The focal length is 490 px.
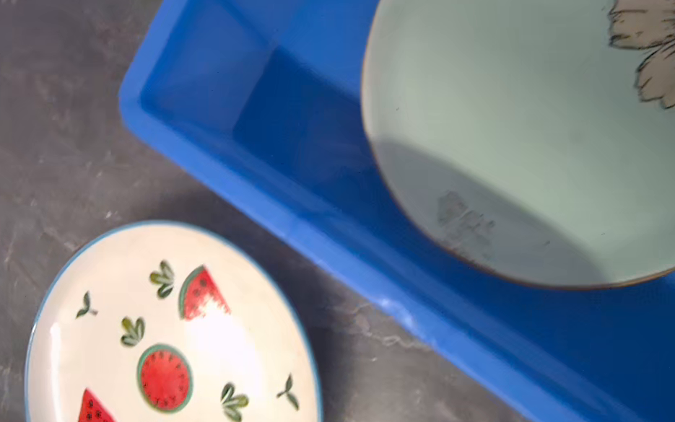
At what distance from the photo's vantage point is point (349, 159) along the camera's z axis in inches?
11.56

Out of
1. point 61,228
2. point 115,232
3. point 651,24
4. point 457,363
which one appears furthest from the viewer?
point 61,228

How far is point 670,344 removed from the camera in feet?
0.843

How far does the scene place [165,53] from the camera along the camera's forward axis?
0.738 feet

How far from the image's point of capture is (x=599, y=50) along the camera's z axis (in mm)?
258

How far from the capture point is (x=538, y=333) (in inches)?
10.58

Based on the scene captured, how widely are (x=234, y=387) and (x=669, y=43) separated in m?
0.286

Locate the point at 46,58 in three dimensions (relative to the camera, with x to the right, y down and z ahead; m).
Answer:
(-0.224, -0.109, 0.355)

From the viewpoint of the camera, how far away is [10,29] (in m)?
0.364

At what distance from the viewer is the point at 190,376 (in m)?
0.295

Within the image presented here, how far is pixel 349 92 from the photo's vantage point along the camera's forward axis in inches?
11.62

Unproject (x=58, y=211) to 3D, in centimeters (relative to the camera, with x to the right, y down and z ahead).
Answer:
(-21.0, 0.0, 34.7)

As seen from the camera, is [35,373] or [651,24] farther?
[35,373]

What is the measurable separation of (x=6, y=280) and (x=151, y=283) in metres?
0.148

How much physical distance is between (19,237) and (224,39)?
0.764 ft

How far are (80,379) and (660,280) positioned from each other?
13.71 inches

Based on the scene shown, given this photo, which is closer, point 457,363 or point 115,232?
point 457,363
